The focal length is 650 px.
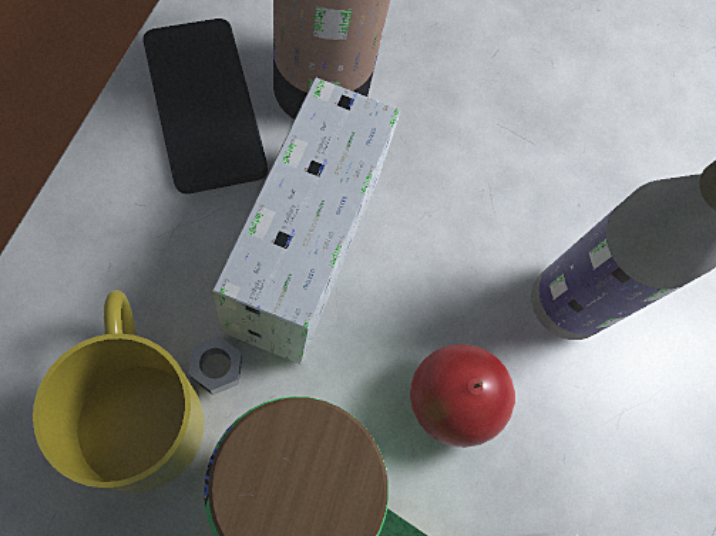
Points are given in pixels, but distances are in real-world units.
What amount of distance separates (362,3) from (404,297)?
0.20m

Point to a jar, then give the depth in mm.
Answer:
(296, 492), 279 mm

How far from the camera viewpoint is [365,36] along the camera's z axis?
0.43m

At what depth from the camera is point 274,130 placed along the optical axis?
1.658ft

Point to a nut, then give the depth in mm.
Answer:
(204, 354), 424 mm

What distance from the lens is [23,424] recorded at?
40.4cm

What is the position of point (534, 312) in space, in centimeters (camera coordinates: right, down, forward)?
(12.7, 3.2, 47.8)

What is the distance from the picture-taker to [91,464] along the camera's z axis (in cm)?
39.7

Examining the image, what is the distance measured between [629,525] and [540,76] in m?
0.35

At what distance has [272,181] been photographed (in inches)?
15.29

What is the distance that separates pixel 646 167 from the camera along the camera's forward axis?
0.54 metres

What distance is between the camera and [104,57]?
1.40 metres

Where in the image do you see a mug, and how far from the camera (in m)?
(118, 410), 0.411 m

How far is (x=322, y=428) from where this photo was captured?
11.43 inches

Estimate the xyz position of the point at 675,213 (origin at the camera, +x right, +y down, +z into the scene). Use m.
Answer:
(0.157, -0.026, 0.337)
